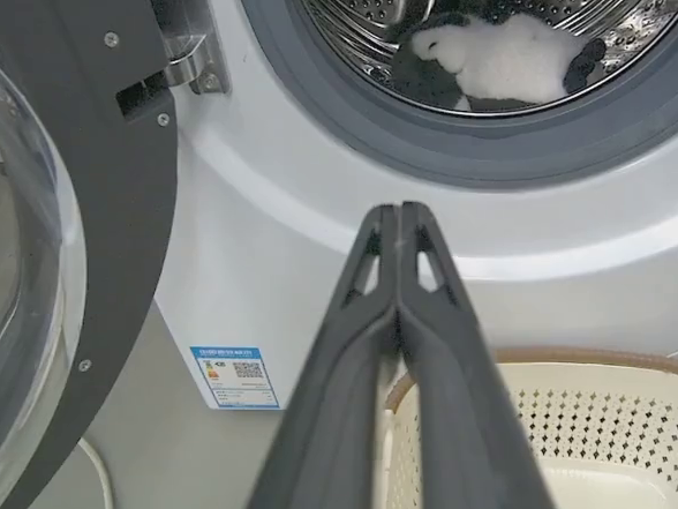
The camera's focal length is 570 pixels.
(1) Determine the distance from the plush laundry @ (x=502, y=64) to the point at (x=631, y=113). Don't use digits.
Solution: Sixteen centimetres.
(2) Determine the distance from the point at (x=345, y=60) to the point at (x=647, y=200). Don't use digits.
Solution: Twenty-six centimetres.
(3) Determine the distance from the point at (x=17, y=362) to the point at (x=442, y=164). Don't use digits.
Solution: Twenty-eight centimetres.
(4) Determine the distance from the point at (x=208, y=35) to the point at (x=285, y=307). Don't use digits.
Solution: Twenty-five centimetres.
